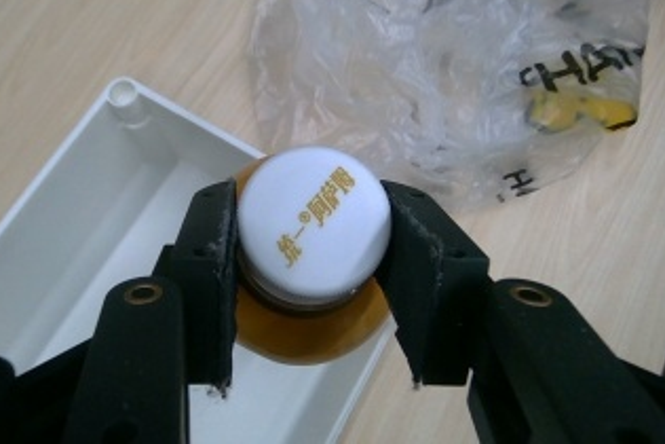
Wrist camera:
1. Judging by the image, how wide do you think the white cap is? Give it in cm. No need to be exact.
3 cm
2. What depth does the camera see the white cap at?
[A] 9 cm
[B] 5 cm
A
